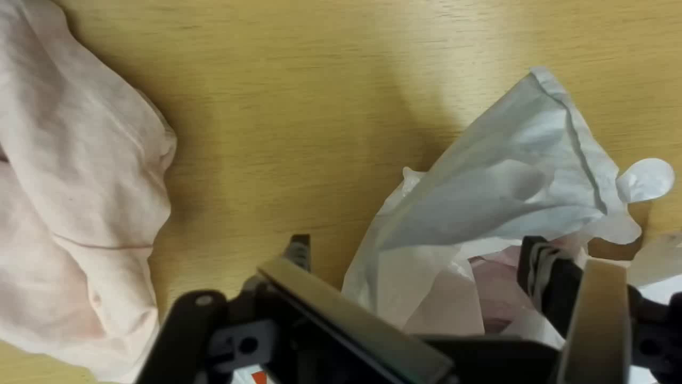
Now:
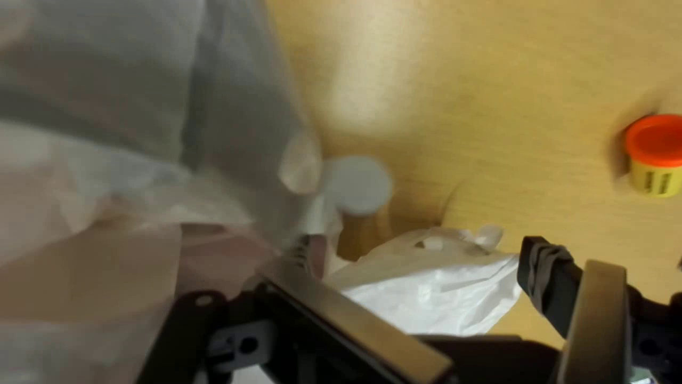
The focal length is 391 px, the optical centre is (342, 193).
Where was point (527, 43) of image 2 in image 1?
out of view
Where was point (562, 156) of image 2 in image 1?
out of view
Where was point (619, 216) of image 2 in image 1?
out of view
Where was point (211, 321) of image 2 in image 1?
on the gripper
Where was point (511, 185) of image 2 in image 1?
out of view
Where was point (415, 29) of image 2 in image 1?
[593, 67]
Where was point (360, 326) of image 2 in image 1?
on the gripper
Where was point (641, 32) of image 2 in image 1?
out of view
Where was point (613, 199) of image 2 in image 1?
out of view
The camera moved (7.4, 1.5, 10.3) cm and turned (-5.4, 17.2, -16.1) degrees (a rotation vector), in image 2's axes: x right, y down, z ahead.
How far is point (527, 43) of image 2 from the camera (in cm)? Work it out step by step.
Match in image 1: out of view, so can't triangulate
Depth ≈ 25.4 cm
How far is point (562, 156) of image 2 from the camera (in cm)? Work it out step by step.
Match in image 1: out of view, so can't triangulate
Depth ≈ 32.0 cm
